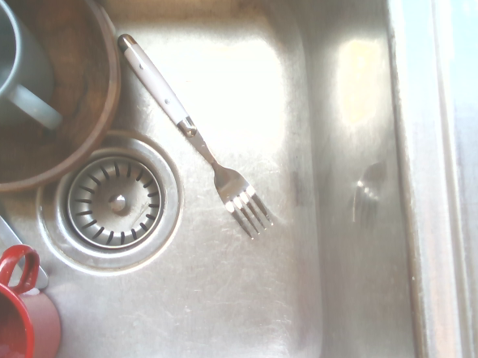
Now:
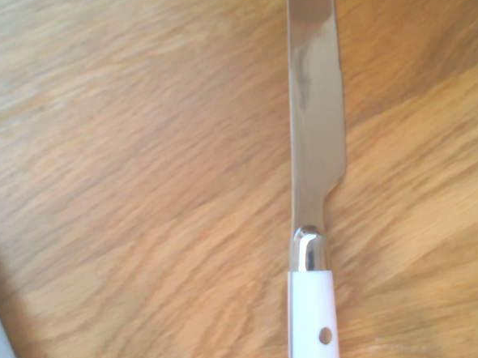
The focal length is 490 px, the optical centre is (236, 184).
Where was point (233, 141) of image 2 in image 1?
out of view
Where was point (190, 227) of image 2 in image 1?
out of view
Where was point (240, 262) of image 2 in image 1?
out of view
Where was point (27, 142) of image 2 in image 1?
out of view
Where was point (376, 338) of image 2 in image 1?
out of view
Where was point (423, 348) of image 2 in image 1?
out of view
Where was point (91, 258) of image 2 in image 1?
out of view
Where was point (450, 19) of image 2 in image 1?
out of view
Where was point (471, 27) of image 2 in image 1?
out of view
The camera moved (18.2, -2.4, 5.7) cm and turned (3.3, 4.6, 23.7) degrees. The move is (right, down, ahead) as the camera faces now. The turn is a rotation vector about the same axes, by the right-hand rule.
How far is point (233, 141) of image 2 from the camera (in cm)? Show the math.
Match in image 1: out of view, so can't triangulate
Estimated depth ≈ 17.3 cm
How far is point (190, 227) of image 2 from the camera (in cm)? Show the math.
Match in image 1: out of view, so can't triangulate
Estimated depth ≈ 16.9 cm
